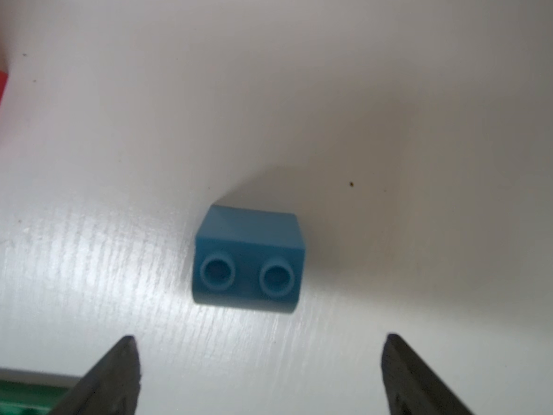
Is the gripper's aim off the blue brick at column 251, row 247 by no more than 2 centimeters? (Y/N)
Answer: N
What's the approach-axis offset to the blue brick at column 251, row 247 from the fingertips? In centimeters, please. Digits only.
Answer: 0.8
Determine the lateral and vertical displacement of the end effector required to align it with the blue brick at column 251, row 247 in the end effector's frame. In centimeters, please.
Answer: 0.5 left; 3.3 up
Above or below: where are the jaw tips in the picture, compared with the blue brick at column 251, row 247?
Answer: below
